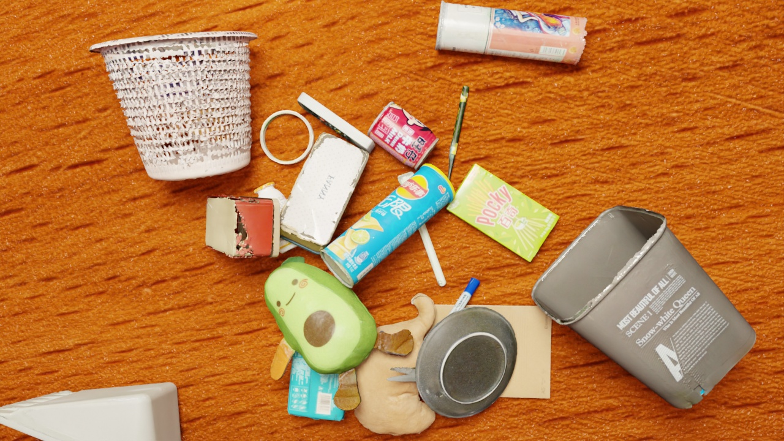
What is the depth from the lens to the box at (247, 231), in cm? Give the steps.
Opposite edges: (206, 228), (280, 228)
Actual size parallel to the image plane ≈ 10.9 cm
Size in the image = 280 − 206 = 74 px
Focal length ≈ 560 px
Distance from the camera = focal length × actual size ÷ size in the image = 560 × 10.9 ÷ 74 = 82.5 cm
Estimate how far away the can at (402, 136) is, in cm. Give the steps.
Opposite edges: (377, 116), (428, 154)
Actual size parallel to the image plane ≈ 9.8 cm
Size in the image = √((428 − 377)² + (154 − 116)²) = 64 px
Distance from the camera = focal length × actual size ÷ size in the image = 560 × 9.8 ÷ 64 = 85.8 cm
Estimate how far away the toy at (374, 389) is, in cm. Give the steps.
Opposite edges: (418, 293), (417, 433)
Actual size parallel to the image plane ≈ 21.9 cm
Size in the image = √((418 − 417)² + (433 − 293)²) = 140 px
Distance from the camera = focal length × actual size ÷ size in the image = 560 × 21.9 ÷ 140 = 87.6 cm
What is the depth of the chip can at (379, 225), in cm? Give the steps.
Opposite edges: (333, 273), (447, 178)
Actual size parallel to the image plane ≈ 21.7 cm
Size in the image = √((447 − 333)² + (273 − 178)²) = 148 px
Distance from the camera = focal length × actual size ÷ size in the image = 560 × 21.7 ÷ 148 = 82.1 cm
